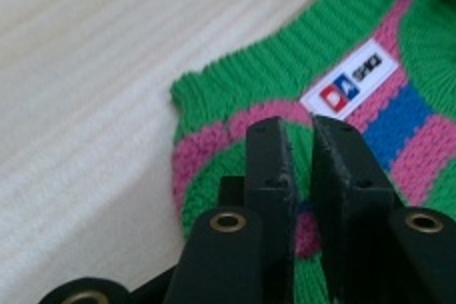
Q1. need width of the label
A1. Around 0.6 in.

